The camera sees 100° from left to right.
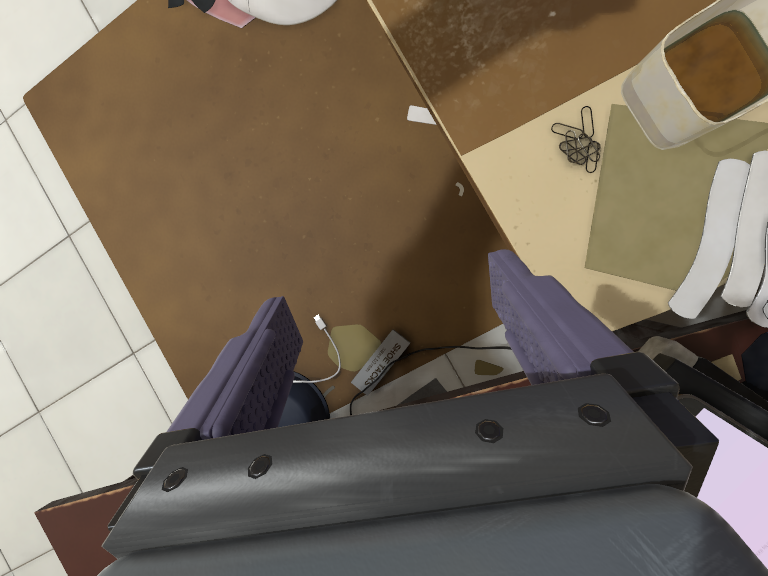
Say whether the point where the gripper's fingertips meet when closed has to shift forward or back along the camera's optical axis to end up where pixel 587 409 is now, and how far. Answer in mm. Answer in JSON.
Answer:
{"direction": "back", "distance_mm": 98}

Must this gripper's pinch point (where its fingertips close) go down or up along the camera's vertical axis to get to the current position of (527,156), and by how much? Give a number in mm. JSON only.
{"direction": "up", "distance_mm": 129}

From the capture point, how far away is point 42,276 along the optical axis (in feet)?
2.425

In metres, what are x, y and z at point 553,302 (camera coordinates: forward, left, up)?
(0.100, -0.052, -0.004)

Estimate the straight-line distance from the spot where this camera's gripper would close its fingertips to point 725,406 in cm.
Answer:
24.3

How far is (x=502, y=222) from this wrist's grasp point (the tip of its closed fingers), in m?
0.203

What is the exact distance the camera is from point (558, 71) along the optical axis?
0.294 m

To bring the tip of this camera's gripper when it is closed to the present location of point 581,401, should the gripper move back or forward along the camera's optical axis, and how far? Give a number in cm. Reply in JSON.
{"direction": "back", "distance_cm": 9.6}

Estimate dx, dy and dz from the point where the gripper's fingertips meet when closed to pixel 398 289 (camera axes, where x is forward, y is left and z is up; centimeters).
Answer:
(47.2, -2.6, 0.3)

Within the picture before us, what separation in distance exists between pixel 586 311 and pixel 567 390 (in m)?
0.043

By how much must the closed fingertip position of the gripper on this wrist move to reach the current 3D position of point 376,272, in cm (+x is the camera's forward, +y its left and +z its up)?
(47.6, 1.7, 3.6)

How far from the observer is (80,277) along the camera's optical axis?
72.5 centimetres

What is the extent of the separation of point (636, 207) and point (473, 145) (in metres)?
0.157

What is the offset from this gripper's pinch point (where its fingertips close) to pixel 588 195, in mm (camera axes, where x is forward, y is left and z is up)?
(143, -186, 91)

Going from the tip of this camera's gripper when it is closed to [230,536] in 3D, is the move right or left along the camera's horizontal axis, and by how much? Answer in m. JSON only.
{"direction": "left", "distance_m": 0.028}

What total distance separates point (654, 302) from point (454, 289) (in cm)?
33.6

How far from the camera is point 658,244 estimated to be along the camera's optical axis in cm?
29.0

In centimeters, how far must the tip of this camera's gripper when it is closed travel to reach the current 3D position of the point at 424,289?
47.1

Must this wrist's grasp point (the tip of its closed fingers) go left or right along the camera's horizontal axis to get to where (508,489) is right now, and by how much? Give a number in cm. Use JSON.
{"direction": "right", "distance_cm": 1.6}

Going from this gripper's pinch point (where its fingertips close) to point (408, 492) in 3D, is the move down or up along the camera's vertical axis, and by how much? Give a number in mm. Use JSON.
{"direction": "down", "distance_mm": 27}
